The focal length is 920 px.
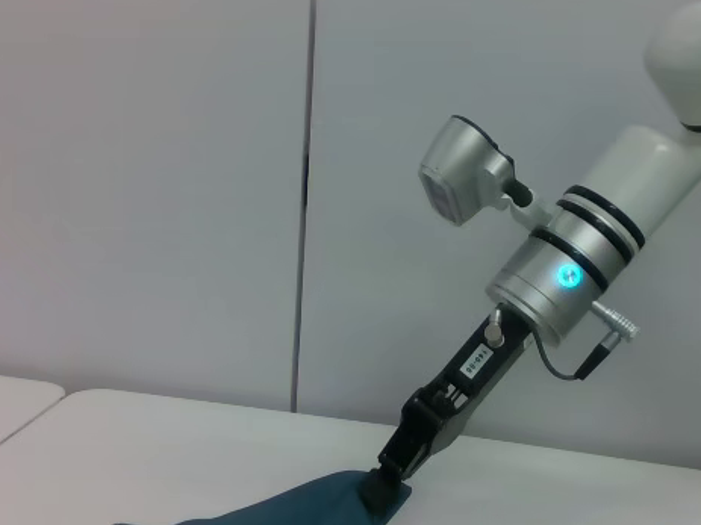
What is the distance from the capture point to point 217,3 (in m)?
0.738

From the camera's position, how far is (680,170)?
1.793 ft

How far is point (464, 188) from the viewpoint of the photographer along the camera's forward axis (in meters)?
0.550

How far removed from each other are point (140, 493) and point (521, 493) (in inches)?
10.65

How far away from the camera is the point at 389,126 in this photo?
736mm

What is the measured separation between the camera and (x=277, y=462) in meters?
0.688

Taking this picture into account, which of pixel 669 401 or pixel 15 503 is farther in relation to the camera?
pixel 669 401

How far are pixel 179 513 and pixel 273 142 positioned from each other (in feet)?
1.007

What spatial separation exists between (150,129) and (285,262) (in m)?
0.155

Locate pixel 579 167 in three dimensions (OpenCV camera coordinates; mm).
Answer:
(178, -74, 722)

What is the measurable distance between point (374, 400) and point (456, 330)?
0.309ft

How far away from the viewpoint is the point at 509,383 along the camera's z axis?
763 mm

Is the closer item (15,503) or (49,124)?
(15,503)

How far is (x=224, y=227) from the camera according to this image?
0.776 metres

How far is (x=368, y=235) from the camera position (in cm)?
75.8

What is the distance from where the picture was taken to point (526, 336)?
1.781ft

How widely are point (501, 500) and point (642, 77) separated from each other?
0.332m

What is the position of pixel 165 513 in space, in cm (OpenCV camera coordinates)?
(-12.0, 16.4, 59.9)

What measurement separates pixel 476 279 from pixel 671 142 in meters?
0.235

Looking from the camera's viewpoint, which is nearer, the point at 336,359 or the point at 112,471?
the point at 112,471

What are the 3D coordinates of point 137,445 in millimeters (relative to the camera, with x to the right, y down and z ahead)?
(-161, 139, 699)
